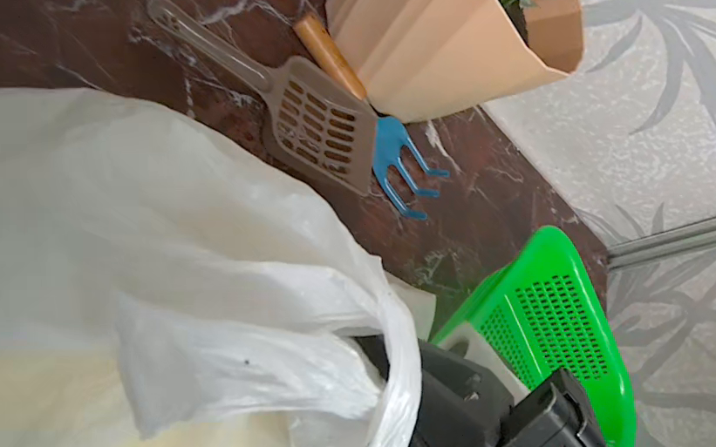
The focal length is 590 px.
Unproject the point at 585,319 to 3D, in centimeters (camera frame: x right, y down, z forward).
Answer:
(26.0, 10.3, 62.6)

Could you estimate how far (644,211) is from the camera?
881 mm

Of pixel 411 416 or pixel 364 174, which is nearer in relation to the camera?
pixel 411 416

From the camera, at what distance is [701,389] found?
0.77 metres

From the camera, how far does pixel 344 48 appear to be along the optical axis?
0.56 m

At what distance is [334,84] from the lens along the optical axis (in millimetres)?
538

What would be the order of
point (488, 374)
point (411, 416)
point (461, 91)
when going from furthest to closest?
point (461, 91)
point (488, 374)
point (411, 416)

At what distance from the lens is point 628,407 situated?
0.63 metres

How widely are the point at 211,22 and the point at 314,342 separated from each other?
1.239 ft

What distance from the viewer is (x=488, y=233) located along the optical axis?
0.68 m

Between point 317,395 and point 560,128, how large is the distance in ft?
2.33

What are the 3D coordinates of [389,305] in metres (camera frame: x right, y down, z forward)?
(0.012, 0.025, 0.193)

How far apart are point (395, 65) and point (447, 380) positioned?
337 mm

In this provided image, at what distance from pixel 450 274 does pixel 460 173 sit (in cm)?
12.0

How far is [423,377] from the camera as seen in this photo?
0.22 metres

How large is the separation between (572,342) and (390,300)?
518 millimetres

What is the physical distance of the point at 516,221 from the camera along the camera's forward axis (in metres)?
0.73

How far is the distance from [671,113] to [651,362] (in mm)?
372

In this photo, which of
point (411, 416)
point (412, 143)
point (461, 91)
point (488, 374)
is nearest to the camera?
point (411, 416)

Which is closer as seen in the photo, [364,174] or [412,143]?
[364,174]

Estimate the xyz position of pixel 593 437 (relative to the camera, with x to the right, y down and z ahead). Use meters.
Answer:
(0.084, 0.072, 0.193)

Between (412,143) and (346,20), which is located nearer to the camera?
(346,20)

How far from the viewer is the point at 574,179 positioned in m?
0.86
